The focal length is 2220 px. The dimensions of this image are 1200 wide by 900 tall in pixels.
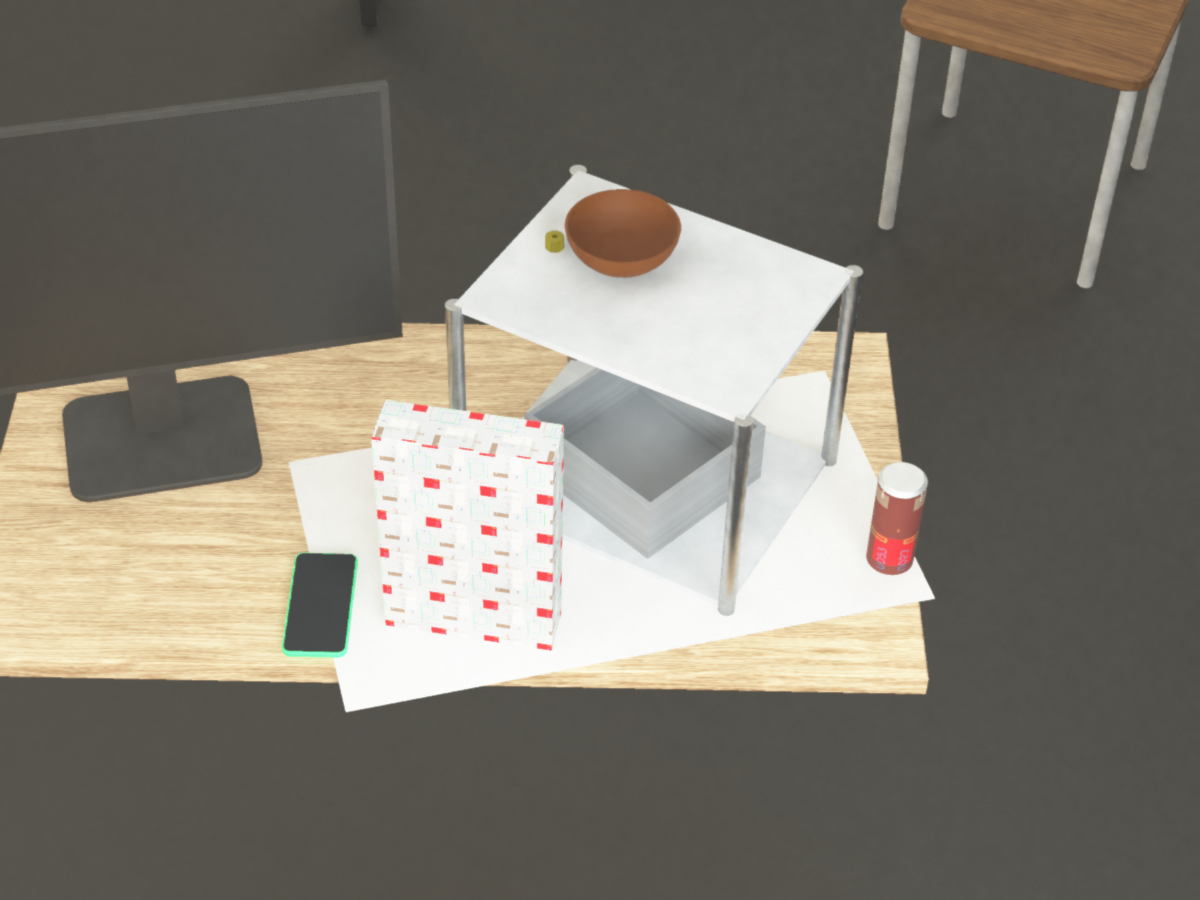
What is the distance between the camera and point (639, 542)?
246.6 centimetres

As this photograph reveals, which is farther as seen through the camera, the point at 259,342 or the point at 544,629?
the point at 259,342

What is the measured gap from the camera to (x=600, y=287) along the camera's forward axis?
2362 mm

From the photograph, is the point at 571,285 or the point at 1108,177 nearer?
the point at 571,285

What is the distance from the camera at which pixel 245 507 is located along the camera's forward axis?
2526 mm

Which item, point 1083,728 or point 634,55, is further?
point 634,55

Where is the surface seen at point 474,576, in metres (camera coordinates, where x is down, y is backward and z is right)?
(0.132, -2.322, -0.131)

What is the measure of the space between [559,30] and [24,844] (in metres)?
2.126

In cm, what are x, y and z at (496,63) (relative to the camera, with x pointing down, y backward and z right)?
(-77.5, -445.5, -20.7)

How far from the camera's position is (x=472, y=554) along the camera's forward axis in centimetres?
229.8

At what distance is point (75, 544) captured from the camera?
8.142 ft

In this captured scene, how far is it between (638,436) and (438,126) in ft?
6.051

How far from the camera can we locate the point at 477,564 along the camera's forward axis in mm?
2307

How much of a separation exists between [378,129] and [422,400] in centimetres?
41.3

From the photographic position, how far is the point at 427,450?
7.217 feet

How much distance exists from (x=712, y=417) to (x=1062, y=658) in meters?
1.076

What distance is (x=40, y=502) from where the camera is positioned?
8.286 ft
